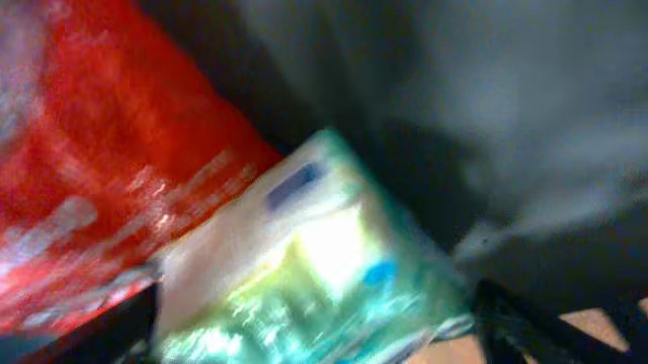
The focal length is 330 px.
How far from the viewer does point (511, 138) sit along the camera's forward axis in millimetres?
89

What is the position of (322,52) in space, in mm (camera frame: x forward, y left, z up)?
(80, 1, 32)

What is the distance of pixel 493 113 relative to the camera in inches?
3.36

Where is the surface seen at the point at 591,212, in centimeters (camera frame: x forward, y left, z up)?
(10.2, -8.4, -0.9)

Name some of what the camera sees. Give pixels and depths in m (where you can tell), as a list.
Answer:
- red packet [91, 173]
- pale green packet [314, 264]: 0.071 m

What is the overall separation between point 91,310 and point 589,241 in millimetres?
160

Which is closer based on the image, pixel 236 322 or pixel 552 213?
pixel 236 322

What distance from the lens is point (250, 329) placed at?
7.0cm

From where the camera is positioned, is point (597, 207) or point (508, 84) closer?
point (508, 84)

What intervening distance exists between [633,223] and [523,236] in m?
0.032

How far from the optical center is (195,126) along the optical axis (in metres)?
0.078

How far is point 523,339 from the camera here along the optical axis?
71mm

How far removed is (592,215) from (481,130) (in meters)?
0.051

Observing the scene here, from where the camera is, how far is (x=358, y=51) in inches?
3.13

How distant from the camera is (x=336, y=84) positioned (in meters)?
0.085

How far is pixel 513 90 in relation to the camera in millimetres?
81
